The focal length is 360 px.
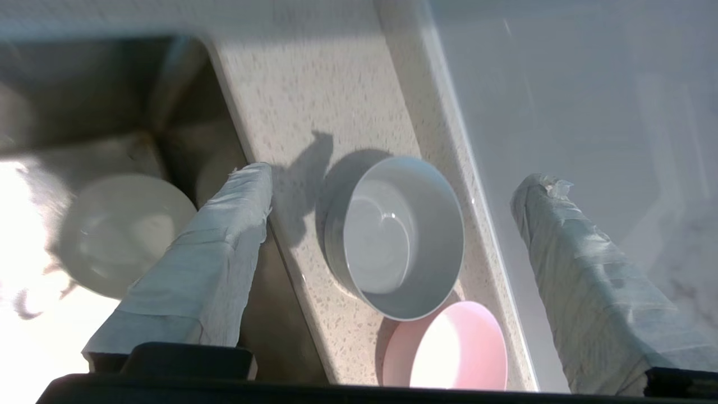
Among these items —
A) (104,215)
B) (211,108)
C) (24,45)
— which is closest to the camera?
(24,45)

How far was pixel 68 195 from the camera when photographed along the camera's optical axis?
38.2 centimetres

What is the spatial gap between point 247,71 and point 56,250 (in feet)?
0.96

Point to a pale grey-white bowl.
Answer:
[392, 235]

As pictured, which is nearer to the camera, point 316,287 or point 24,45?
point 24,45

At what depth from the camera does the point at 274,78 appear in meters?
0.29

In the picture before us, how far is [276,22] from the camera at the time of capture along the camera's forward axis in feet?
0.98

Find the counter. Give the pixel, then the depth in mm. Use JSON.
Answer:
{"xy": [314, 101], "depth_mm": 315}

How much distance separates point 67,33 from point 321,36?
7.30 inches

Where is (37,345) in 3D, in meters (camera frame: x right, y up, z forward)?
(-0.323, -0.142, 0.357)

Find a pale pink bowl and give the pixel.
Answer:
(454, 348)

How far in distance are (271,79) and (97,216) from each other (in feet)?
0.88

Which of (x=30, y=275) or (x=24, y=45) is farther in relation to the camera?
(x=30, y=275)

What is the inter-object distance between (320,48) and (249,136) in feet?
0.36

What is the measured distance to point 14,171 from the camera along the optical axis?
35.6 centimetres

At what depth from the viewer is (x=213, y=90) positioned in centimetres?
27.5

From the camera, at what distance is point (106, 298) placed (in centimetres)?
39.0

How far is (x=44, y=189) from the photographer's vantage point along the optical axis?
37.1cm

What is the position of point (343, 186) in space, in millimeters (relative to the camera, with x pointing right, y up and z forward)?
(-16, 15, 325)

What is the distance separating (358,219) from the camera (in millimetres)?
333
